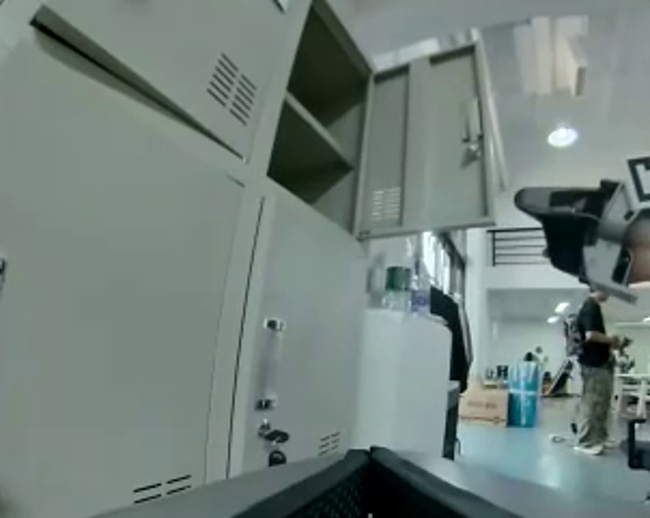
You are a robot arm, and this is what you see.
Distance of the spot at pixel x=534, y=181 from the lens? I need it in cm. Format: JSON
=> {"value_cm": 536.4}
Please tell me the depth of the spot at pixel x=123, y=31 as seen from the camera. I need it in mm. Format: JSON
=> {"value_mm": 237}
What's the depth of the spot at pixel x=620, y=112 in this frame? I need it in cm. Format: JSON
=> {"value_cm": 367.1}
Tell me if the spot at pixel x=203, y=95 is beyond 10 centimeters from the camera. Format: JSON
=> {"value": true}
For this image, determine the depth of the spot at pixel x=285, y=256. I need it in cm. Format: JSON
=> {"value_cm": 42.7}
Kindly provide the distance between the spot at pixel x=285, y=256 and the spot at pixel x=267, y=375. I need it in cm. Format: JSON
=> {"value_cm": 15.3}
